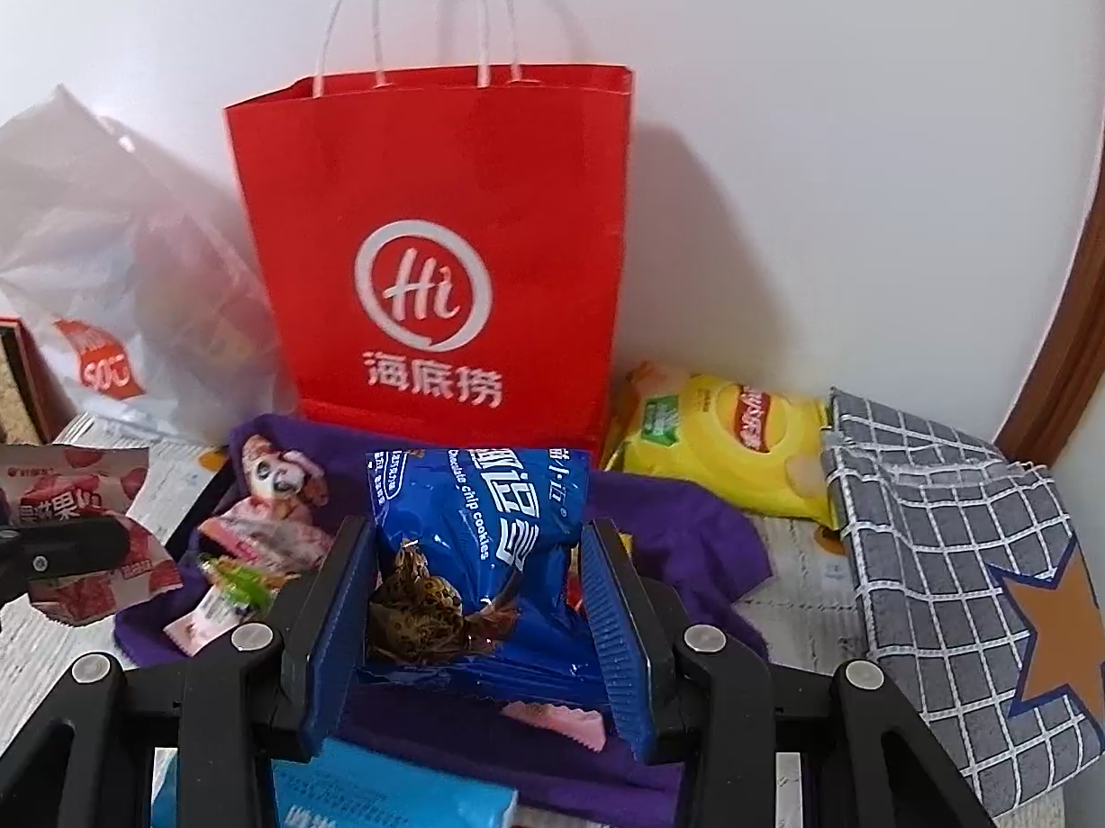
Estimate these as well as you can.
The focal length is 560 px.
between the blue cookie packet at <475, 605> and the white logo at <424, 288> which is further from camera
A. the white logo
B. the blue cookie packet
A
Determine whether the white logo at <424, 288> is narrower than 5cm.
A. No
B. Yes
A
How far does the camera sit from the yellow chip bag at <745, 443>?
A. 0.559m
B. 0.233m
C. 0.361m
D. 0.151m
C
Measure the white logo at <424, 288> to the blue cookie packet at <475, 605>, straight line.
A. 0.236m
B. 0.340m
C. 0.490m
A
